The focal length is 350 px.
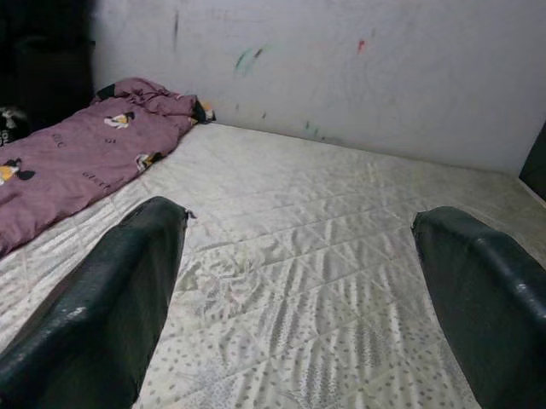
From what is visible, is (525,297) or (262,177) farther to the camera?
(262,177)

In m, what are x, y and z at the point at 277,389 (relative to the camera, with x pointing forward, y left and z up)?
(0.490, -0.009, -0.266)

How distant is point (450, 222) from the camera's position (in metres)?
0.086

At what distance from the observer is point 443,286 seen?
89 millimetres

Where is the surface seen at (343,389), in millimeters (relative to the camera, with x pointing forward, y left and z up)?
(502, -104, -272)

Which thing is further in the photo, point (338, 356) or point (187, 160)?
point (187, 160)

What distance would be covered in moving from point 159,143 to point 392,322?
88.3 centimetres

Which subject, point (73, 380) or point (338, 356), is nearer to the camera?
point (73, 380)

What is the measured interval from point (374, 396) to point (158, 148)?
36.13 inches

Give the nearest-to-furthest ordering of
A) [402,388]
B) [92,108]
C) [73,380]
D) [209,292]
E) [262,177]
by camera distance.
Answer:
[73,380]
[402,388]
[209,292]
[262,177]
[92,108]

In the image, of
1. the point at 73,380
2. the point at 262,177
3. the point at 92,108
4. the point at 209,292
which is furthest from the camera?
the point at 92,108

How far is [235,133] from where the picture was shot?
1391mm

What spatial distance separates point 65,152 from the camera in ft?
3.347

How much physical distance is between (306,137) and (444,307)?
1.404 metres

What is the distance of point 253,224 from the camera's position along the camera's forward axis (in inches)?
33.14

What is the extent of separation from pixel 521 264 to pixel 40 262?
0.770 m

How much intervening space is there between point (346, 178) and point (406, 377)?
0.701 meters

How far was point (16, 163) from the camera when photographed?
938mm

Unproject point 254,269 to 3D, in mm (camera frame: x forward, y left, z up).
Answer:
(701, 34, -137)

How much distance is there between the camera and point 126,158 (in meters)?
1.026

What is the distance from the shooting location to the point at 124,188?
3.036 feet

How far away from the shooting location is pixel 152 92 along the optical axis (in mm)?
1430

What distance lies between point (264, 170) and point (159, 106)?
22.68 inches
